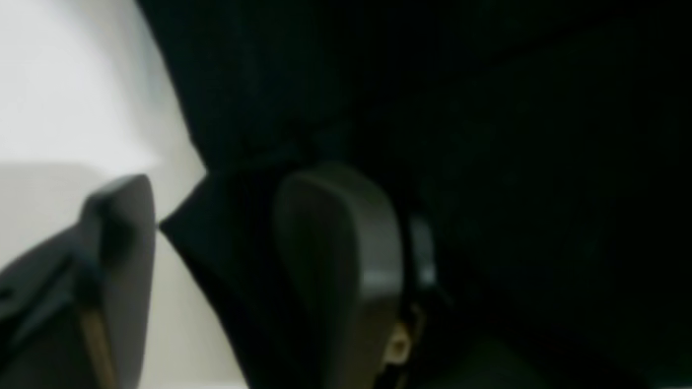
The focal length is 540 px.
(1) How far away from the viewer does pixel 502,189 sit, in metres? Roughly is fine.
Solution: 0.13 metres
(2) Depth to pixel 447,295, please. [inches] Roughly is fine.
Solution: 3 inches
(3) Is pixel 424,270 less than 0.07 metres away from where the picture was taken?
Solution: Nope
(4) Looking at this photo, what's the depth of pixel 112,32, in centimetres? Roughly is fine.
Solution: 12 centimetres
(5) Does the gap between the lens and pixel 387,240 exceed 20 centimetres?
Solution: Nope
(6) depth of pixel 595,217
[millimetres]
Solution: 129 millimetres
